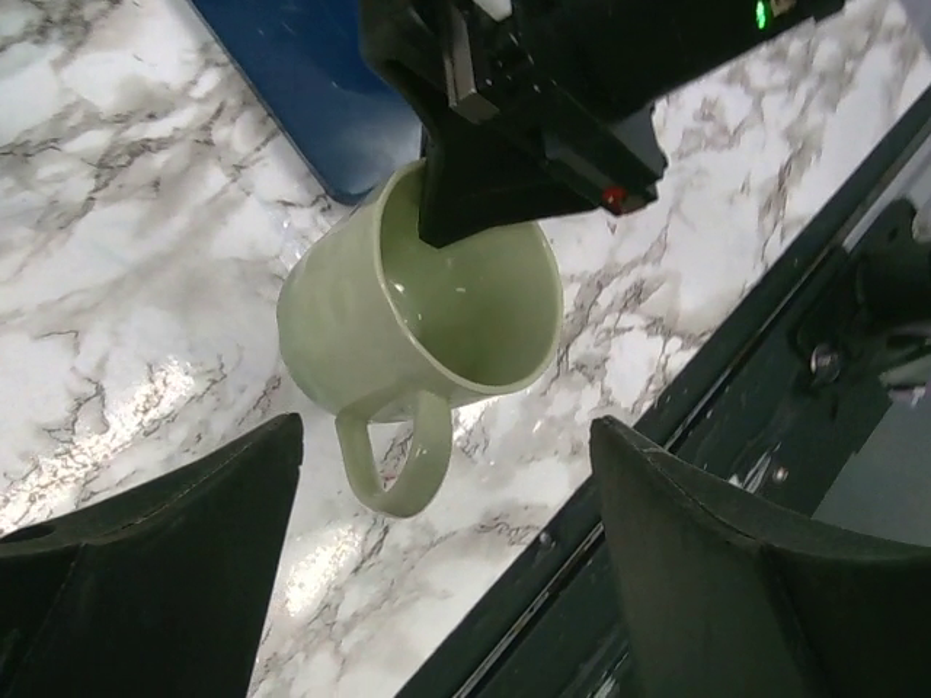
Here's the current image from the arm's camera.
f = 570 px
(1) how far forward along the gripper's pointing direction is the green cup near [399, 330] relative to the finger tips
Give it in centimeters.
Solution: 3.5
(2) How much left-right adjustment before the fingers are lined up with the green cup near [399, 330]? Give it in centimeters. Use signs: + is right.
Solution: -1.5
